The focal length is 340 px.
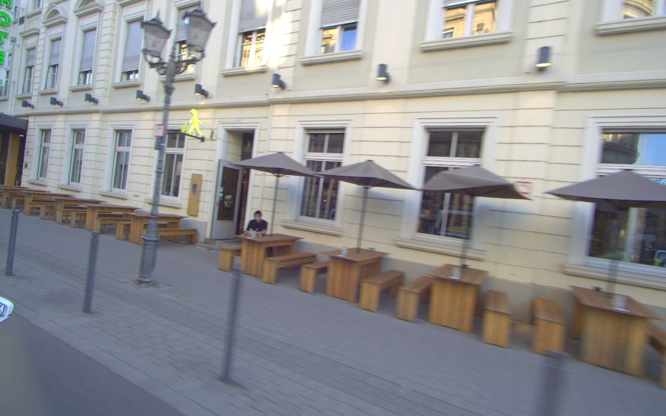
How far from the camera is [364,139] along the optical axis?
7.57 m

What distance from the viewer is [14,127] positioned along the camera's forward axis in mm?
15472

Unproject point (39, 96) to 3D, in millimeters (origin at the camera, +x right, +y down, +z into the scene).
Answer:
(-13431, -5278, 15580)

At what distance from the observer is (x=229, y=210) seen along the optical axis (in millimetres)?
10279

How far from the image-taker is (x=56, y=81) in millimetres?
15292

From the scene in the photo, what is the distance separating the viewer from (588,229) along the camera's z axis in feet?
18.9

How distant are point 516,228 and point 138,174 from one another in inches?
457

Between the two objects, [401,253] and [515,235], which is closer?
[515,235]

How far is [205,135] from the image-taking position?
10.2 meters

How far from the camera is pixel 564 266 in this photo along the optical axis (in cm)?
579

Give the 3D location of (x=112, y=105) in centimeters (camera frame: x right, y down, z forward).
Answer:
(-827, -403, 1276)

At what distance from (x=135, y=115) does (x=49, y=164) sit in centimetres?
606

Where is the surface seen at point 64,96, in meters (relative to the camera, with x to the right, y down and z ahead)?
(-11.33, -4.87, 14.37)

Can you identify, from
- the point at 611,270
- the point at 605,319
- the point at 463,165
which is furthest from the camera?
the point at 463,165

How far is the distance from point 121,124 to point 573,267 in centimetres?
1409

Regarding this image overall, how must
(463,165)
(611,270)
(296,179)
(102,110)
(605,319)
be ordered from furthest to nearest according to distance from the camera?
(102,110)
(296,179)
(463,165)
(611,270)
(605,319)

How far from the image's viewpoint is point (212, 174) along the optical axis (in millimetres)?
10062

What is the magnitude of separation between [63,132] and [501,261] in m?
16.9

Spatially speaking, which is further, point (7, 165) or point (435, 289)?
point (7, 165)

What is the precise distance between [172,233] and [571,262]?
9.13 m

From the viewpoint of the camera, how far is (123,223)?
1048cm

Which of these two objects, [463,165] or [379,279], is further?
[463,165]

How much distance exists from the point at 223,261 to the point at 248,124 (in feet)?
13.2
